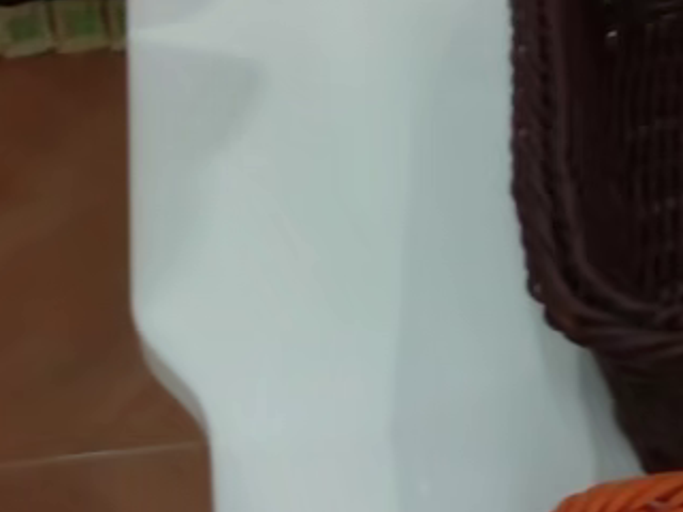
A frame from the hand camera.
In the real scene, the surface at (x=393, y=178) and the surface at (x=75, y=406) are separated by 96.2 cm, point to point.
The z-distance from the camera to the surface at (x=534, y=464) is 40.3 cm.
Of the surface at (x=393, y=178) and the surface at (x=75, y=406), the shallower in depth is the surface at (x=393, y=178).
